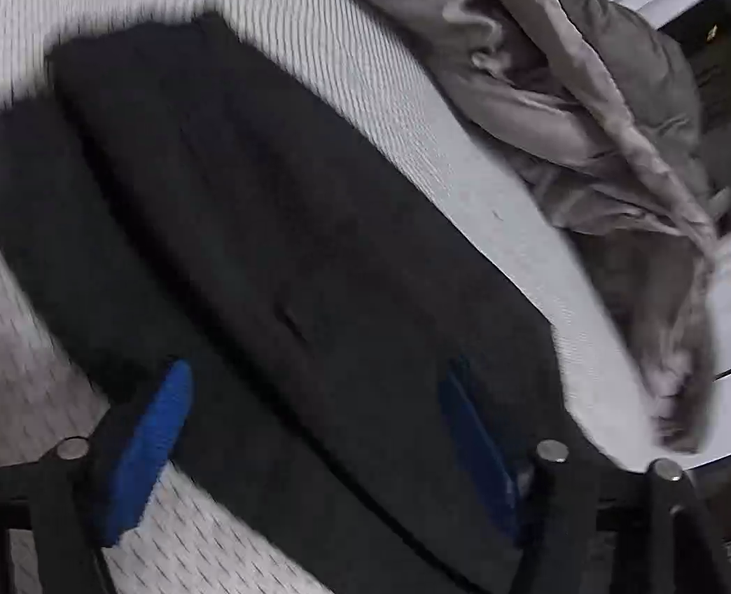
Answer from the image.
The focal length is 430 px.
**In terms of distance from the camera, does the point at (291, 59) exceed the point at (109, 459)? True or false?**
True

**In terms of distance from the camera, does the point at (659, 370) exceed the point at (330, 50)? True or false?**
True

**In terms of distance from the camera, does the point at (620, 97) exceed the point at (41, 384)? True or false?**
True

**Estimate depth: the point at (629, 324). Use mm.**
917 mm

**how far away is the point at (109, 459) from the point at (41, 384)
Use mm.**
102 mm

